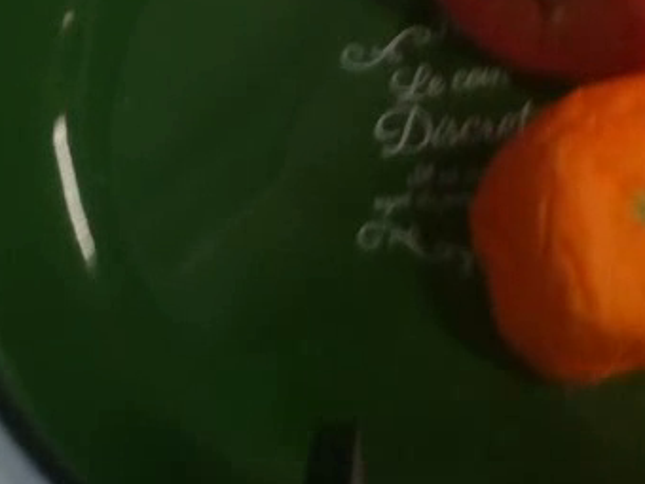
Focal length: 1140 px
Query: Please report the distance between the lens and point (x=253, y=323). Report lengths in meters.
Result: 0.262 meters
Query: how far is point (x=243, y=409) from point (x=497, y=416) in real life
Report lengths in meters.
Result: 0.057 meters
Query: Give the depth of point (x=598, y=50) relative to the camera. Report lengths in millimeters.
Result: 252 millimeters
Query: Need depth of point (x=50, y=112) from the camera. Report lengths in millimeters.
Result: 266 millimeters
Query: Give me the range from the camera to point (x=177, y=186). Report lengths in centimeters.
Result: 26.9 centimeters
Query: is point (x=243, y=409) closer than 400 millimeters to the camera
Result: yes
